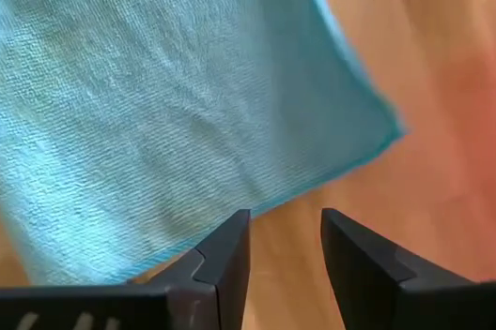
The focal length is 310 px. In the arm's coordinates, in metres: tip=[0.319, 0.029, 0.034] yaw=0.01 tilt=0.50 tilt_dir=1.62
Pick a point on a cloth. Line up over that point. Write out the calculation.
Cloth: at (236, 169)
Going straight down, the gripper lands at: (281, 219)
Error right in the picture ≈ -0.023 m
Error up in the picture ≈ 0.025 m
Picture right, in the arm's axes = (cos(yaw), sin(yaw)) = (cos(0.01), sin(0.01)) = (1.000, 0.010)
Picture up, in the arm's axes = (-sin(yaw), cos(yaw)) = (-0.010, 1.000)
Move = error right · picture right + error up · picture up = -0.023 · (1.000, 0.010) + 0.025 · (-0.010, 1.000) = (-0.023, 0.025) m
New position = tip + move = (0.319, 0.029) + (-0.023, 0.025) = (0.296, 0.054) m
Length of the move = √((-0.023)² + 0.025²) = 0.034 m
Lined up before moving (within 0.02 m)? 0.034 ≥ 0.02, so no
